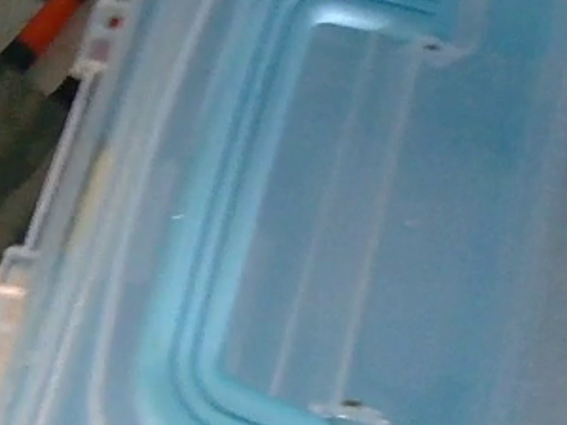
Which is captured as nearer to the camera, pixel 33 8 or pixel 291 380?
pixel 291 380

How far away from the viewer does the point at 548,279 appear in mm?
314

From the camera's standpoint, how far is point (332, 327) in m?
0.313

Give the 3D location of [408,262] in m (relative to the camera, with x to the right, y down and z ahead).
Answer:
(0.054, 0.022, 0.318)

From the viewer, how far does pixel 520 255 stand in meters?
0.317

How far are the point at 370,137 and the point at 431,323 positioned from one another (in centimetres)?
8.6

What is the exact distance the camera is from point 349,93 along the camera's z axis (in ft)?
1.094

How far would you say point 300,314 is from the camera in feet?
1.029

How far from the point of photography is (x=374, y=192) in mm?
324

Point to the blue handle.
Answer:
(205, 266)

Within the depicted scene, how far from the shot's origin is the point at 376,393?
306 mm

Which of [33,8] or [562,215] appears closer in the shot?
[562,215]

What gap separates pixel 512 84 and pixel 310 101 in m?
0.095

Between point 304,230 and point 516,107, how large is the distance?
11.4cm

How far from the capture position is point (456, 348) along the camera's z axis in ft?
1.014

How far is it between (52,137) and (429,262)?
16.8 cm

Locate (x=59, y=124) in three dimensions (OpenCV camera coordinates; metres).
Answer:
(-0.061, -0.024, 0.214)
